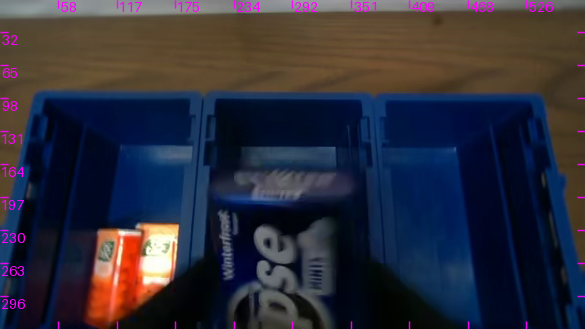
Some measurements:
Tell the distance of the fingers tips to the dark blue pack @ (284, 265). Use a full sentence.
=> The distance from the fingertips to the dark blue pack @ (284, 265) is 2.9 cm.
